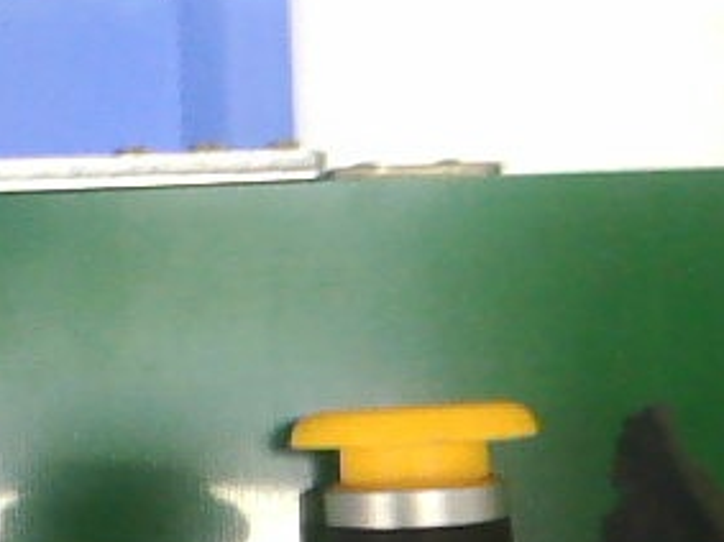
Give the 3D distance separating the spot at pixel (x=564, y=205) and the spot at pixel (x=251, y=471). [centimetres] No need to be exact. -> I'd say 7 cm.
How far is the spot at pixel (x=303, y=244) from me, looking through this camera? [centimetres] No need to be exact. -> Close to 22 cm.
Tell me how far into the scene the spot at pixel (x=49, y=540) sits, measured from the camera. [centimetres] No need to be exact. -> 20 cm.
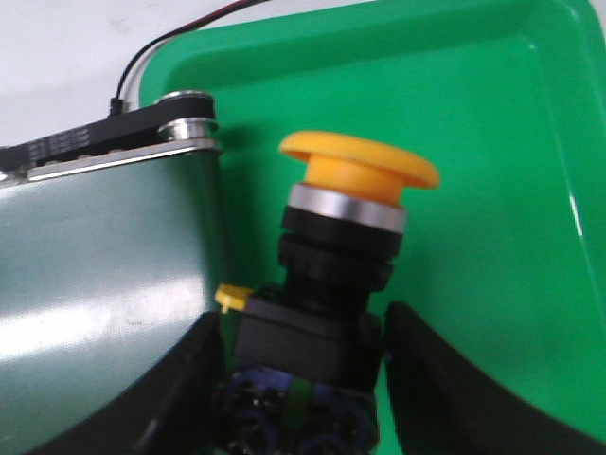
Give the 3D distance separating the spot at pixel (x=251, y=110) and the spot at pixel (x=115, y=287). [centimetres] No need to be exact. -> I'd say 13 cm.
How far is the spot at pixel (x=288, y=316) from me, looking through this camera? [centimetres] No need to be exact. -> Close to 10 cm.
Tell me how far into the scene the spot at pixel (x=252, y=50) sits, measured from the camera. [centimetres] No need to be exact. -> 26 cm.
